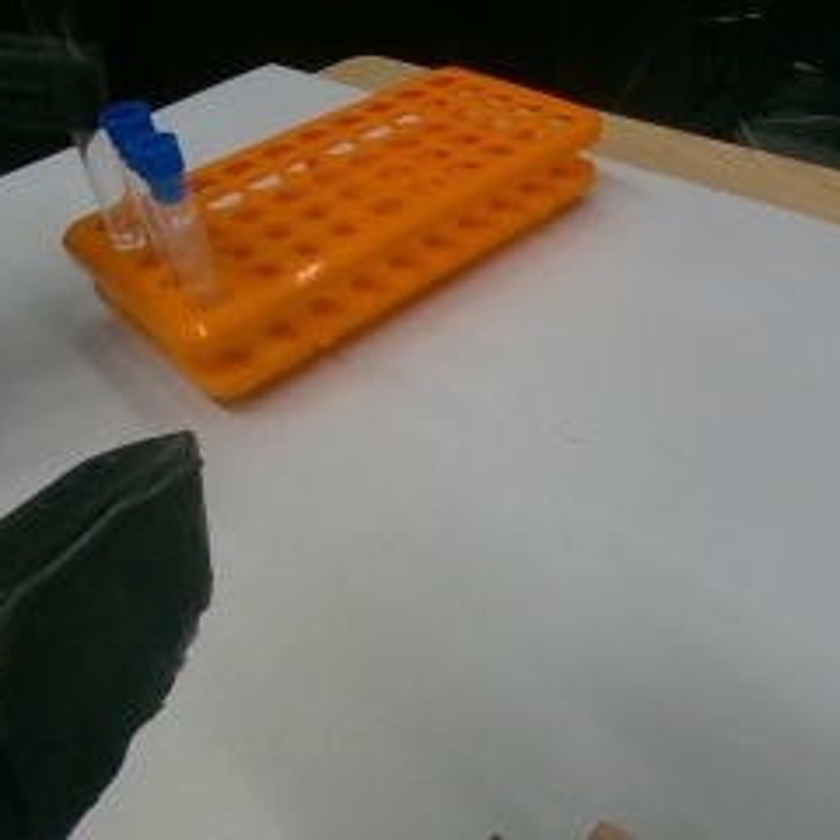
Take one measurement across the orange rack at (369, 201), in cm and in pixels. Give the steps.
Real size ≈ 24.2 cm
Opposite edges: (129, 320), (593, 116)
Size in the image = √((593 - 129)² + (320 - 116)²) = 507 px
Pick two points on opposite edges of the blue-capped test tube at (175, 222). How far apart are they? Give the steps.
Real size ≈ 6.3 cm
Opposite edges: (146, 134), (203, 307)
Size in the image = √((203 - 146)² + (307 - 134)²) = 182 px
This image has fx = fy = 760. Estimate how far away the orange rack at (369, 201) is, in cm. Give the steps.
Distance from the camera = focal length · real size / size in the image = 760 · 24.2 / 507 = 36.3 cm
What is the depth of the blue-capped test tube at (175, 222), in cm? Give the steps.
Distance from the camera = focal length · real size / size in the image = 760 · 6.3 / 182 = 26.3 cm
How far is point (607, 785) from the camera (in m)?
0.201
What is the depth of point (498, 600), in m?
0.244
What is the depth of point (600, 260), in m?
0.379
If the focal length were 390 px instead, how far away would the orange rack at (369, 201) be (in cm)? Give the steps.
Distance from the camera = focal length · real size / size in the image = 390 · 24.2 / 507 = 18.6 cm
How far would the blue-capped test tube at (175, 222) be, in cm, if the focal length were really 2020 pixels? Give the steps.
Distance from the camera = focal length · real size / size in the image = 2020 · 6.3 / 182 = 69.9 cm
